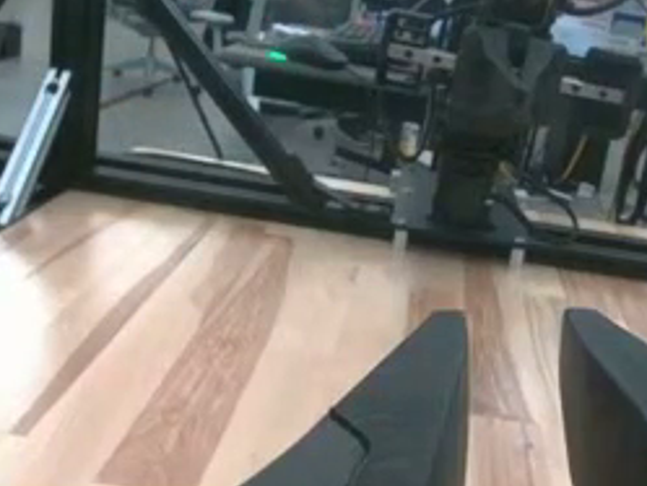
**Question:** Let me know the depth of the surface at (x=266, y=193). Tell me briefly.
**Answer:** Somewhere near 785 millimeters.

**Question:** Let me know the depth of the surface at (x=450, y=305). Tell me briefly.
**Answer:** Somewhere near 640 millimeters.

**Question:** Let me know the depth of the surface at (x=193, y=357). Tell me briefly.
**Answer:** Somewhere near 524 millimeters.

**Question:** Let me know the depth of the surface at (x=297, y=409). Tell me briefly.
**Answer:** Somewhere near 482 millimeters.

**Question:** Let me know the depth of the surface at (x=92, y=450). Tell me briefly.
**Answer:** Somewhere near 427 millimeters.

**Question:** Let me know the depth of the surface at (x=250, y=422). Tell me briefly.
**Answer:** Somewhere near 463 millimeters.

